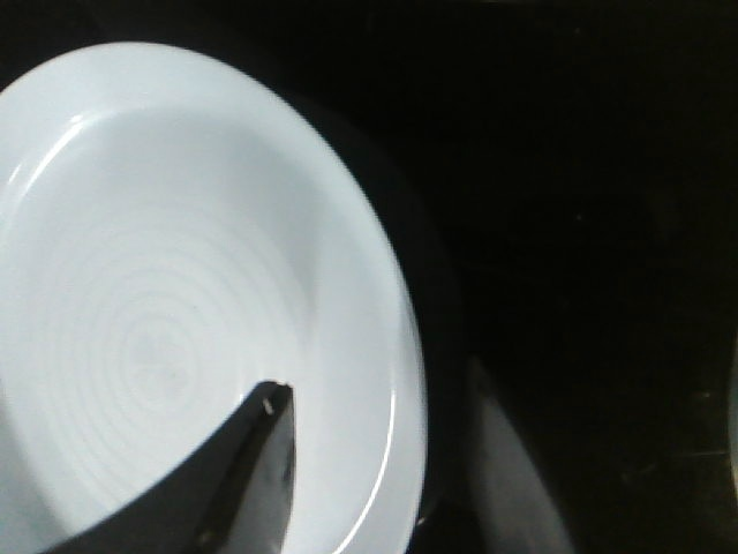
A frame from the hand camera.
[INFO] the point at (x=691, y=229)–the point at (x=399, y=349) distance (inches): 3
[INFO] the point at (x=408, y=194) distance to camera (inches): 6
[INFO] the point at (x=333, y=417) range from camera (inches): 6
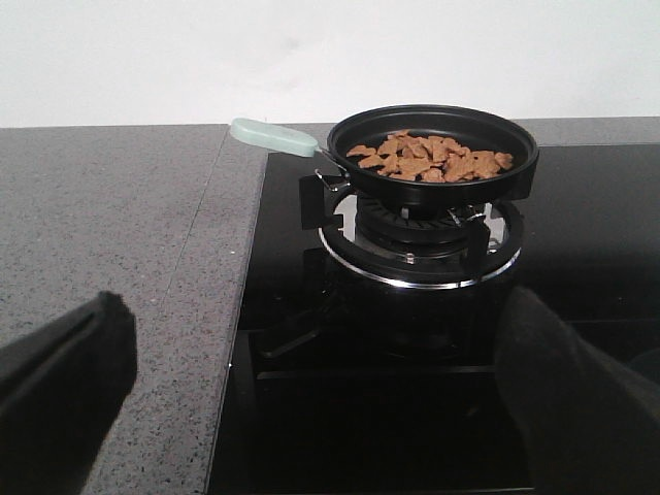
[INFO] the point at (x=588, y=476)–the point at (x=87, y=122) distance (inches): 28
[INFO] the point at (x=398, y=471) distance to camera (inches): 10
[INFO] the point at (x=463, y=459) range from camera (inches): 11
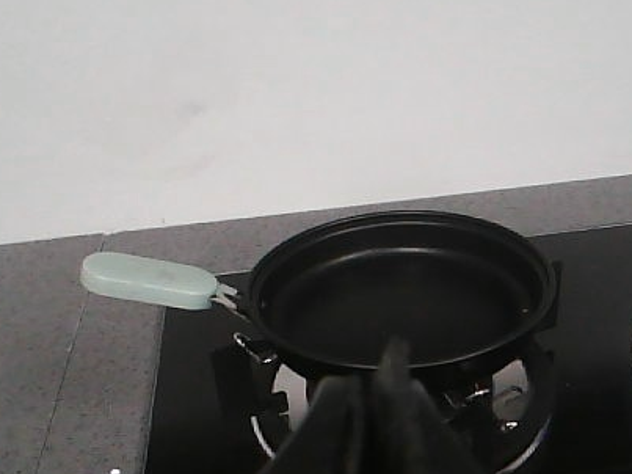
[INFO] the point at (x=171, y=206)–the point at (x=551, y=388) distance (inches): 15
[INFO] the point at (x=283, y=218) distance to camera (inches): 27
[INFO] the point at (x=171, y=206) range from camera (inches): 27
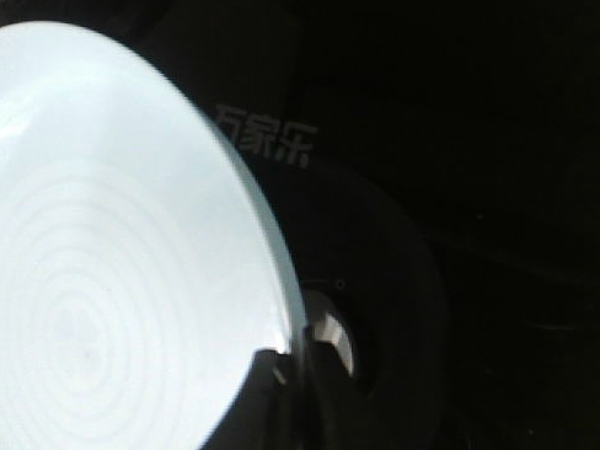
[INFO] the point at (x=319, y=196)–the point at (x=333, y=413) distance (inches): 5
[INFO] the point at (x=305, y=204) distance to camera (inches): 8
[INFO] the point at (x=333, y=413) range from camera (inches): 3
